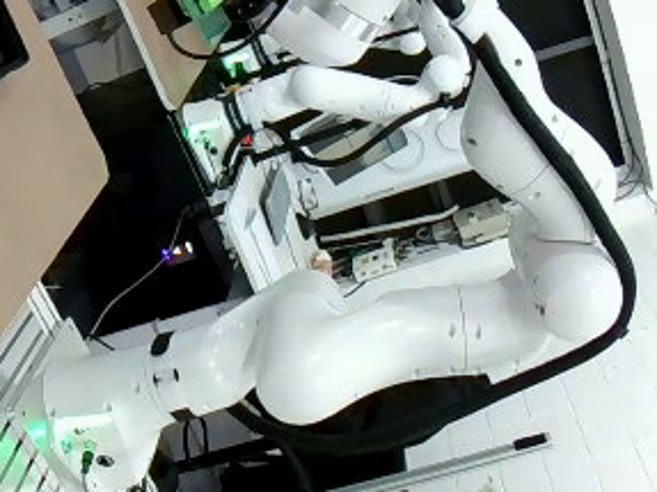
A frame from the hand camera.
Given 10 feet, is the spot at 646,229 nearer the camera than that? No
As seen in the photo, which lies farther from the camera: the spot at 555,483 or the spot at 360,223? The spot at 360,223
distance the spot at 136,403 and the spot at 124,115 Roughly 5.6 feet
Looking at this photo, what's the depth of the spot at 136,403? Roughly 3.2 feet
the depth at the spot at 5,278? Roughly 2.5 feet
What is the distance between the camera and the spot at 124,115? Roughly 8.3 feet
